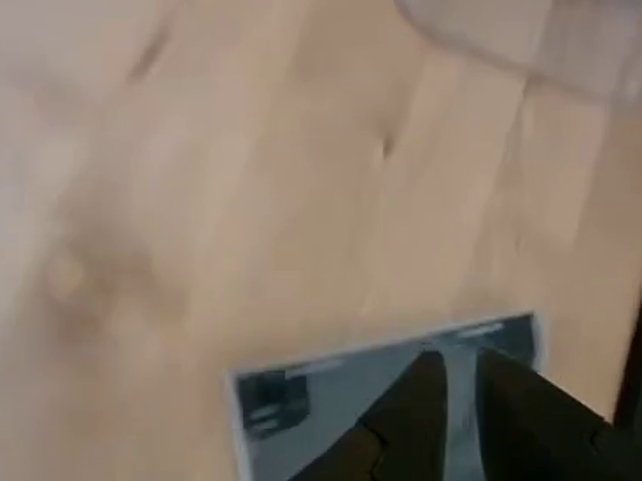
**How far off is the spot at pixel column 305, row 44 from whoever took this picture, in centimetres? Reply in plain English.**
The spot at pixel column 305, row 44 appears at a camera distance of 23.6 centimetres.

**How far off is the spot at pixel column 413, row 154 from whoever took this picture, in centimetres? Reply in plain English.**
The spot at pixel column 413, row 154 appears at a camera distance of 24.5 centimetres.

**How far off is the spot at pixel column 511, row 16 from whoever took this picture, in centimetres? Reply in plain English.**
The spot at pixel column 511, row 16 appears at a camera distance of 27.2 centimetres.

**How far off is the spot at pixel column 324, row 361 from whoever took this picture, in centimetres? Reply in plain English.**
The spot at pixel column 324, row 361 appears at a camera distance of 21.6 centimetres.

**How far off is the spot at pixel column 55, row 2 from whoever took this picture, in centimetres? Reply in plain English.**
The spot at pixel column 55, row 2 appears at a camera distance of 20.8 centimetres.

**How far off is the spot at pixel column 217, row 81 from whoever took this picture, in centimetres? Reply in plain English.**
The spot at pixel column 217, row 81 appears at a camera distance of 22.2 centimetres.

